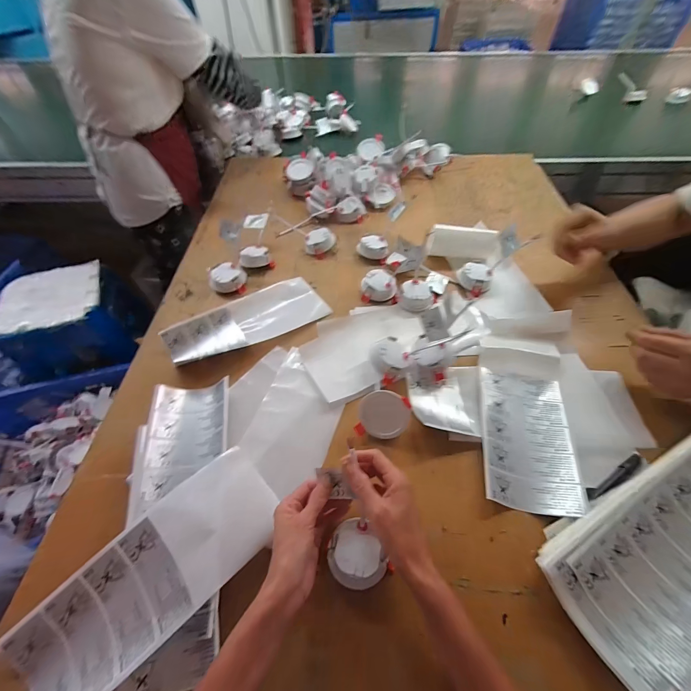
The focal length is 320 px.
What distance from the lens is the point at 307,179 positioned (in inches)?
34.38

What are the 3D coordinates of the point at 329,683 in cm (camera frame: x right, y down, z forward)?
(-1.6, 34.4, 32.2)

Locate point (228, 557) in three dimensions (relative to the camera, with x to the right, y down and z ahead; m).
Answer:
(-0.136, 0.246, 0.367)

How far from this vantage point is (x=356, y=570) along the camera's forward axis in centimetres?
35.4

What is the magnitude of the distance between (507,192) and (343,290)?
22.64 inches

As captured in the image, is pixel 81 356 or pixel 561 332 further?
pixel 81 356

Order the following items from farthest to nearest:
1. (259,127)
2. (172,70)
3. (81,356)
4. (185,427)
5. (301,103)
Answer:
(301,103) > (259,127) > (81,356) > (172,70) > (185,427)

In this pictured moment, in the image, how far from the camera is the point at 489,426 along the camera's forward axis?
0.474 m

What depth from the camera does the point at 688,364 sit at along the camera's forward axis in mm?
433

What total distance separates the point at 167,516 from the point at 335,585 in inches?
8.47

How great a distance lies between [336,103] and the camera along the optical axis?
47.63 inches

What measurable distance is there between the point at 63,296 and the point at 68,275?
79 millimetres

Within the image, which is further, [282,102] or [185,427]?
[282,102]

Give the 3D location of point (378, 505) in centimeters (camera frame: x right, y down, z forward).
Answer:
(3.4, 16.8, 33.1)

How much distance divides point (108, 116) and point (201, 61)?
0.835ft

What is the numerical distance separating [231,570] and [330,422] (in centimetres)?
22.4

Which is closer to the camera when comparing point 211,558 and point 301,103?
point 211,558

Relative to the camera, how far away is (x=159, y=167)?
0.821m

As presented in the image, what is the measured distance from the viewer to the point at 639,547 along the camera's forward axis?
36.2cm

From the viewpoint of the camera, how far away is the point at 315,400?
0.522 m

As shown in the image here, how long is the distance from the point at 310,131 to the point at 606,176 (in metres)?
1.121

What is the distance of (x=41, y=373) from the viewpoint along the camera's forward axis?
1.035 m

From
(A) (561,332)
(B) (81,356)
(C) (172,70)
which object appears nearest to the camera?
(A) (561,332)
